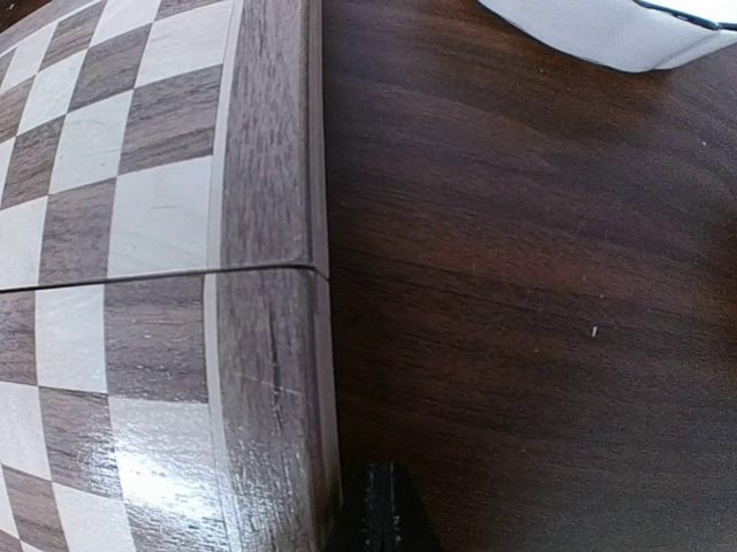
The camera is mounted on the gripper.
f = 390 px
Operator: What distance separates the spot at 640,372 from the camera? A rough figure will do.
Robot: Roughly 97 mm.
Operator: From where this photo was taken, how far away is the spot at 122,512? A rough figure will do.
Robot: Roughly 68 mm from the viewpoint.
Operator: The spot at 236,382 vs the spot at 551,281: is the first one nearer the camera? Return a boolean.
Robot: True
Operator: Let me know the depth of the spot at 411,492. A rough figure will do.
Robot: That's 76 mm.
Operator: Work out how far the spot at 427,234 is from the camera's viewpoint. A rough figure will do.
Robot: Approximately 107 mm.
